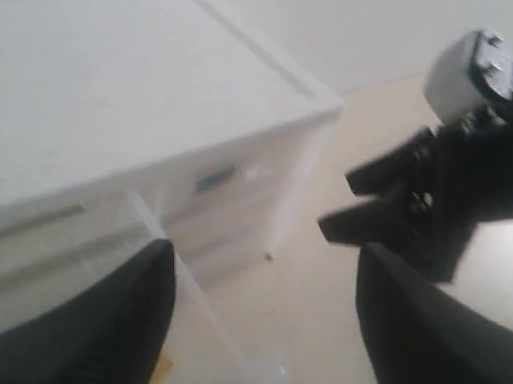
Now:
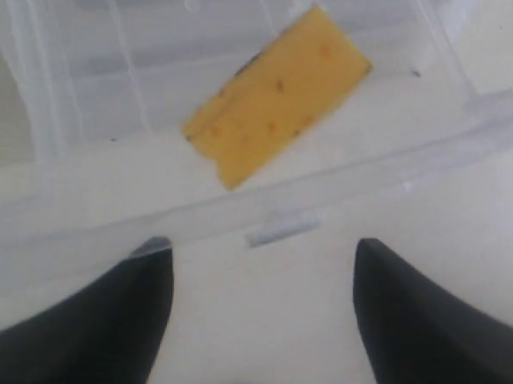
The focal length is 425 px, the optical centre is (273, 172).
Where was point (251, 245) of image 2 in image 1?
out of view
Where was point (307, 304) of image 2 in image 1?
out of view
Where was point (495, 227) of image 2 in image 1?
[347, 367]
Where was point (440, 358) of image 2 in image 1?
on the gripper
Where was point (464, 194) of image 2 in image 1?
[318, 343]
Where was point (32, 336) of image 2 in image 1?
on the gripper
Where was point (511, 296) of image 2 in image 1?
out of view
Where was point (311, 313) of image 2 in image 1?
out of view
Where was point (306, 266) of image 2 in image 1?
out of view
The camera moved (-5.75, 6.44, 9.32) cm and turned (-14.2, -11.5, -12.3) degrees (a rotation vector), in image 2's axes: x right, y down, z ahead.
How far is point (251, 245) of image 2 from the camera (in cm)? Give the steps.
In image 1: out of view, so can't triangulate
Estimated depth ≈ 32.0 cm
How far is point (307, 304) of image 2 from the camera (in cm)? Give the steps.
In image 1: out of view, so can't triangulate
Estimated depth ≈ 30.9 cm
